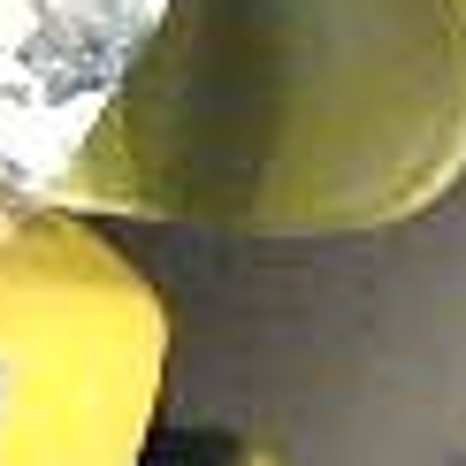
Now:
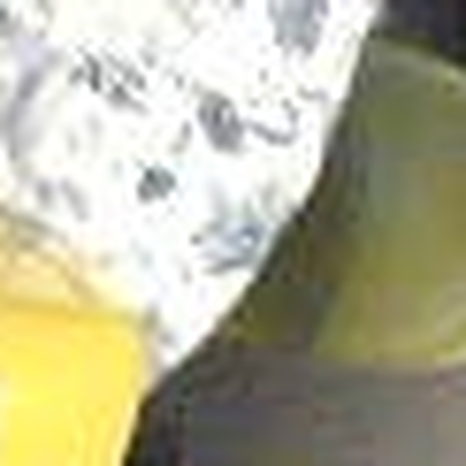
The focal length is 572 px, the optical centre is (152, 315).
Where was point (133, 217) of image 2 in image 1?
out of view
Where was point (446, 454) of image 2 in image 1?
[457, 365]
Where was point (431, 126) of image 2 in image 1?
out of view
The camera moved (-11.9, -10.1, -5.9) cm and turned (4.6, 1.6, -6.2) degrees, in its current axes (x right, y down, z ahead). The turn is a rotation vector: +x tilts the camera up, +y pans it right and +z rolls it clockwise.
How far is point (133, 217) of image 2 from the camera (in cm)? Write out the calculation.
In image 1: out of view, so can't triangulate
Depth: about 41.1 cm
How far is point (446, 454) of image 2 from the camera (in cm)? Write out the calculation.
In image 1: (457, 365)
Lens distortion: too large to triangulate
Depth: about 274.8 cm
